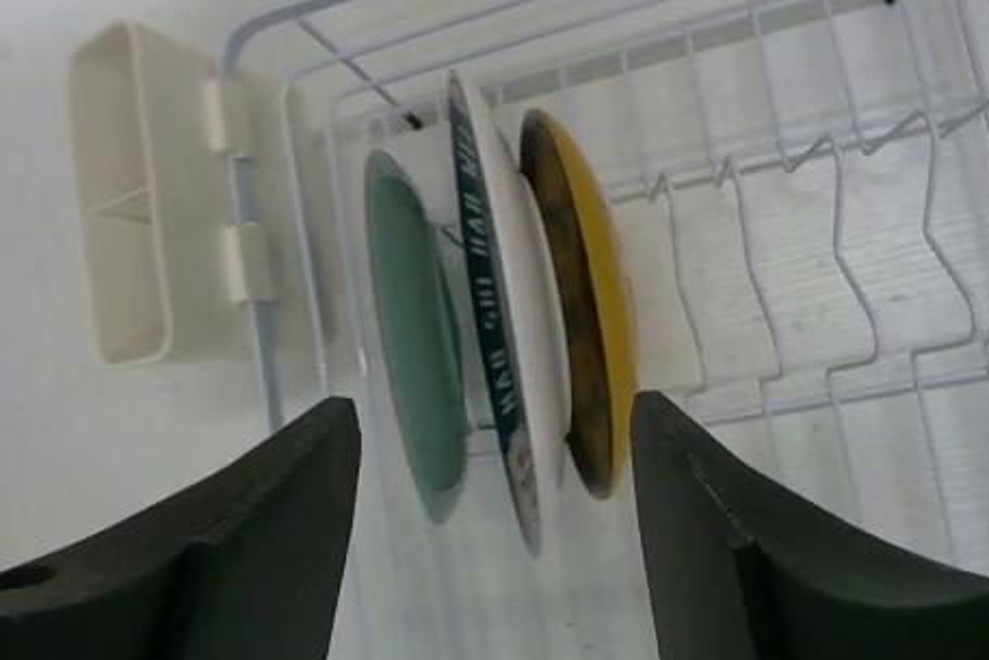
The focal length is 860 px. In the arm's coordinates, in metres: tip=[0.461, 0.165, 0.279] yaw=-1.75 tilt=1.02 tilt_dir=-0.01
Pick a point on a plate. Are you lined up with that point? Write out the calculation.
Plate: at (585, 241)
Spot straight below the gripper: (616, 408)
Error right in the image ~ -0.005 m
Error up in the image ~ 0.050 m
Image right, in the arm's axes = (cos(yaw), sin(yaw)) = (cos(-1.75), sin(-1.75)) = (-0.178, -0.984)
Image up, in the arm's axes = (-sin(yaw), cos(yaw)) = (0.984, -0.178)
Move = error right * image right + error up * image up = -0.005 * (-0.178, -0.984) + 0.050 * (0.984, -0.178) = (0.050, -0.004) m
Target = tip + move = (0.461, 0.165) + (0.050, -0.004) = (0.511, 0.161) m
Length of the move = sqrt(0.050**2 + (-0.004)**2) = 0.050 m
Lined up (within 0.02 m)? 0.050 >= 0.02, so no
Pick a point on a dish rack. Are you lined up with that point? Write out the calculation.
Dish rack: at (834, 57)
Spot straight below the gripper: (616, 408)
Error right in the image ~ 0.080 m
Error up in the image ~ 0.154 m
Image right, in the arm's axes = (cos(yaw), sin(yaw)) = (cos(-1.75), sin(-1.75)) = (-0.178, -0.984)
Image up, in the arm's axes = (-sin(yaw), cos(yaw)) = (0.984, -0.178)
Move = error right * image right + error up * image up = 0.080 * (-0.178, -0.984) + 0.154 * (0.984, -0.178) = (0.137, -0.106) m
Target = tip + move = (0.461, 0.165) + (0.137, -0.106) = (0.598, 0.059) m
Length of the move = sqrt(0.137**2 + (-0.106)**2) = 0.173 m
Lined up (within 0.02 m)? 0.173 >= 0.02, so no
